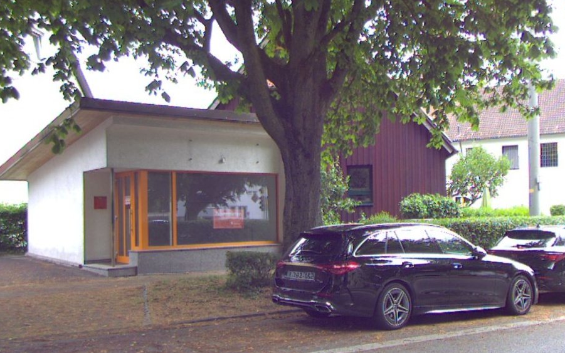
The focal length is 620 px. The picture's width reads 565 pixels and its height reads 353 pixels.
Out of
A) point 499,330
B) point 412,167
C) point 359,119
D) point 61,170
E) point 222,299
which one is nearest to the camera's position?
point 499,330

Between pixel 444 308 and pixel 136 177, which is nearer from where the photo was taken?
pixel 444 308

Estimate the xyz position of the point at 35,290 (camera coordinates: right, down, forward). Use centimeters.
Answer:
(-455, 201, 1103)

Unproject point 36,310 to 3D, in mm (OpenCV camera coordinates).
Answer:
(-3786, 1976, 9216)

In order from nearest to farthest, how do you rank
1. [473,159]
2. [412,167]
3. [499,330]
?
[499,330]
[412,167]
[473,159]

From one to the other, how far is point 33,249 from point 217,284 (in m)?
10.4

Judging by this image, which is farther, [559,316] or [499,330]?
[559,316]

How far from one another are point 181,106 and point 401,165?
960 cm

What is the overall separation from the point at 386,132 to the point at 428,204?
2.95 m

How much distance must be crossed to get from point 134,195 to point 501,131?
48810 mm

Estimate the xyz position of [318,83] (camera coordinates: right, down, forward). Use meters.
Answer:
(0.67, -1.68, 11.83)

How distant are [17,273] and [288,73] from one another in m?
7.78

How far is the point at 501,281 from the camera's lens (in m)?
9.93

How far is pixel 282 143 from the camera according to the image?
11.4m

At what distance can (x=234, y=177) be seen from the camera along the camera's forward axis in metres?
19.6

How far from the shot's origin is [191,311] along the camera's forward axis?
9359 millimetres

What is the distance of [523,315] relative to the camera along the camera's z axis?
9.57 meters

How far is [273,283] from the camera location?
357 inches

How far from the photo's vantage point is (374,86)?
10855 mm

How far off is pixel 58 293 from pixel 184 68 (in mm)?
4584

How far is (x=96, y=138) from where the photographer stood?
14.9m

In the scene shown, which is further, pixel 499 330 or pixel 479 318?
pixel 479 318

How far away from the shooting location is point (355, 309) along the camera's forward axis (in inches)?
325
